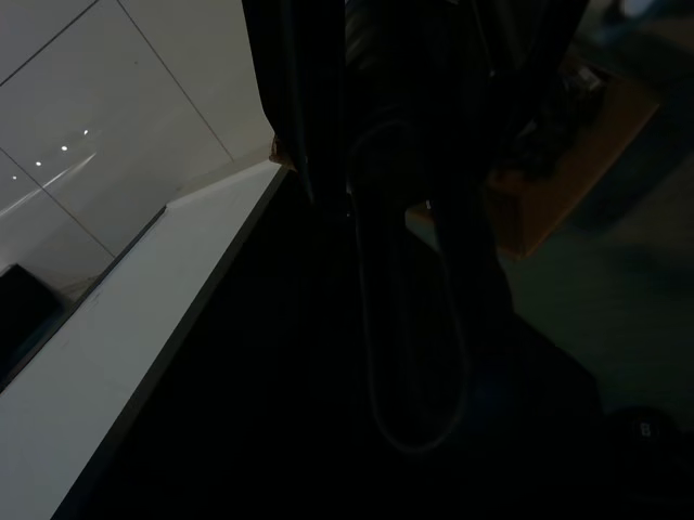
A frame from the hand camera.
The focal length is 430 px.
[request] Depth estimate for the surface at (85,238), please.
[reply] 39.4 in
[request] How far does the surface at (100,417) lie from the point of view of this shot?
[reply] 15.6 in
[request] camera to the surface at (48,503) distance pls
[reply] 13.1 in
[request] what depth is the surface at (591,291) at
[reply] 33.3 in
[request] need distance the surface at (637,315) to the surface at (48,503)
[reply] 38.4 in
